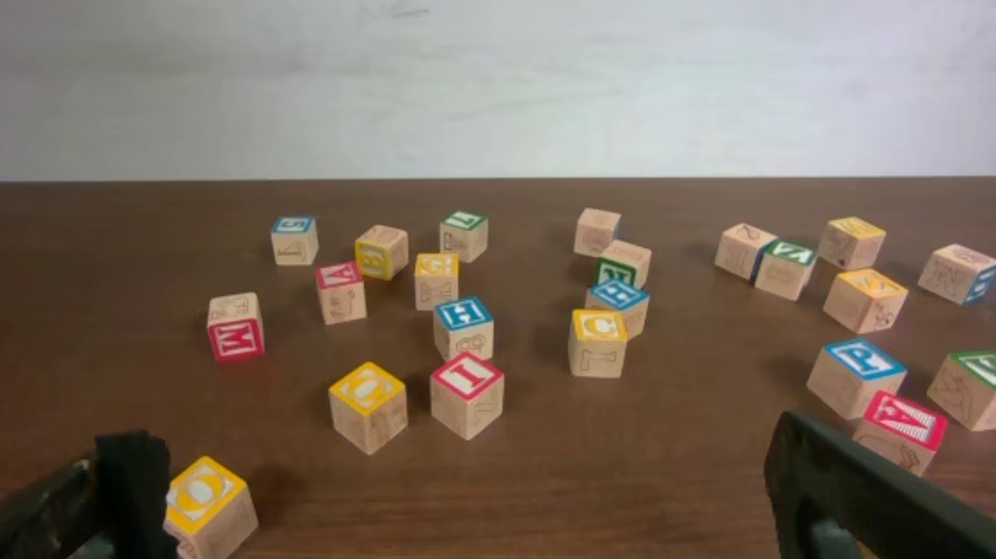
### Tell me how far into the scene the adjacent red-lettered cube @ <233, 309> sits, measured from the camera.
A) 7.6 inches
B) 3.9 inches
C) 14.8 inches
C

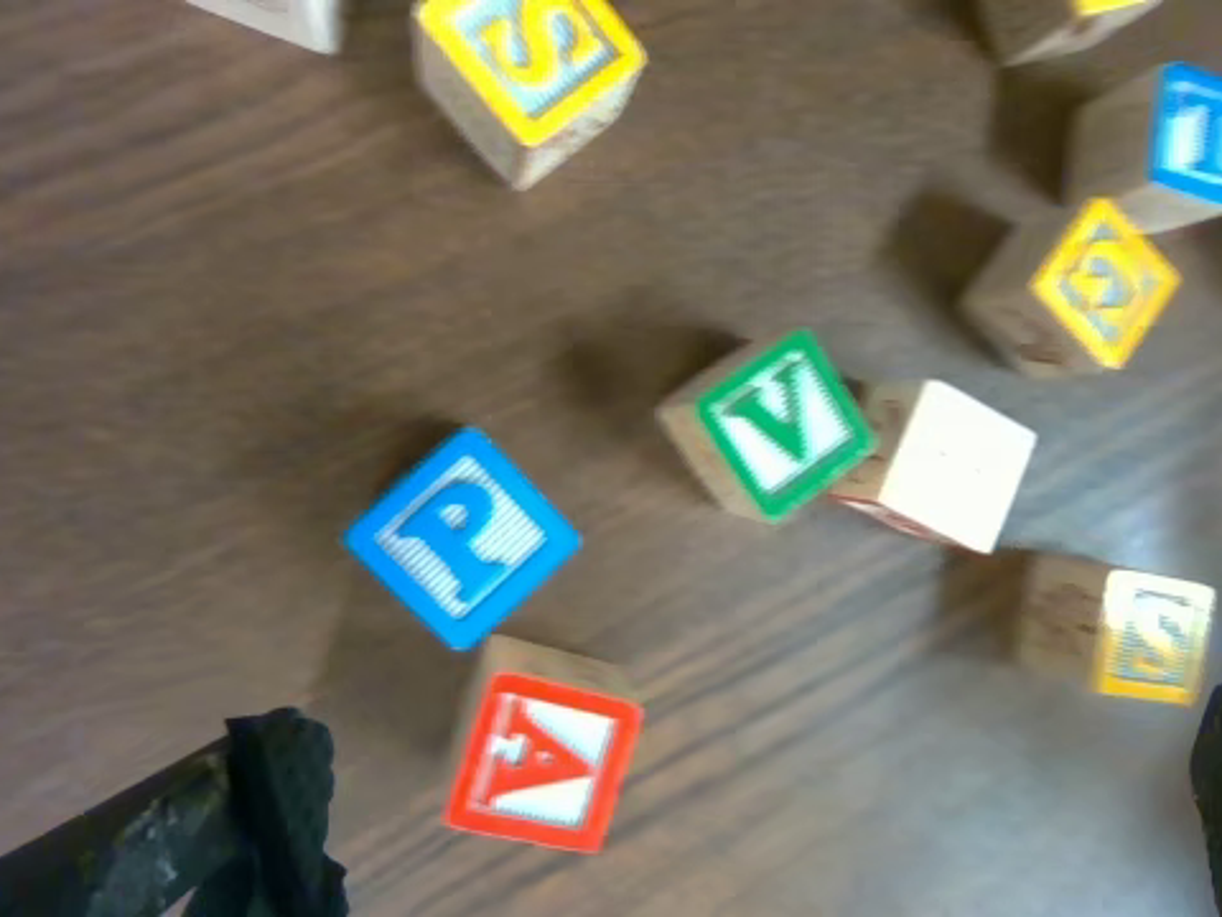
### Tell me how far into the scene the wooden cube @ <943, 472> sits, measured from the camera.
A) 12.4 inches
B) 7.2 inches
B

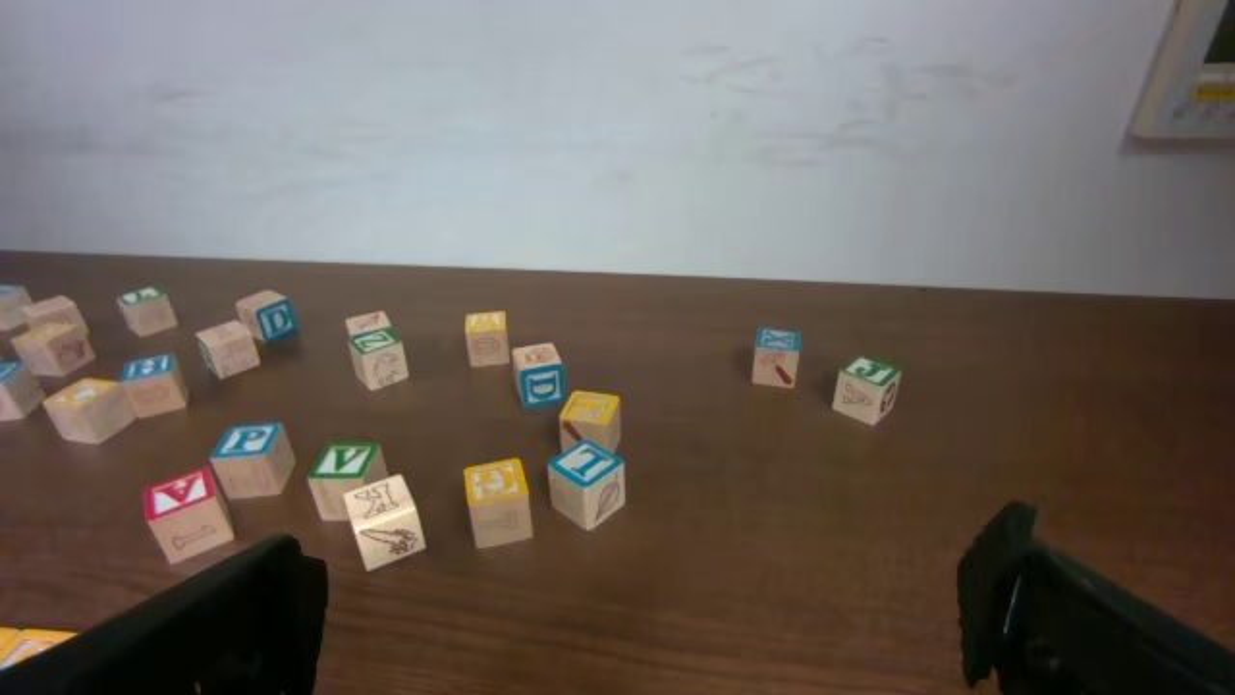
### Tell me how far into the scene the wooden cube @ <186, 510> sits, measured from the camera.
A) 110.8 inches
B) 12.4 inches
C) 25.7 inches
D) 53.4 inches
B

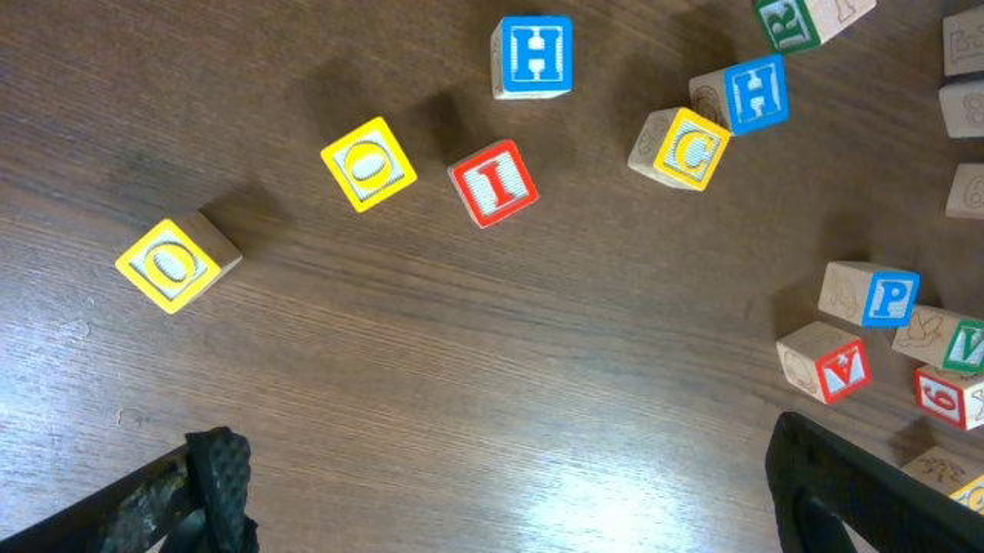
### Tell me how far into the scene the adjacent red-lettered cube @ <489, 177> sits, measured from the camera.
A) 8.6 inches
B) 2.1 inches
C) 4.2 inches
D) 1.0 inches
A

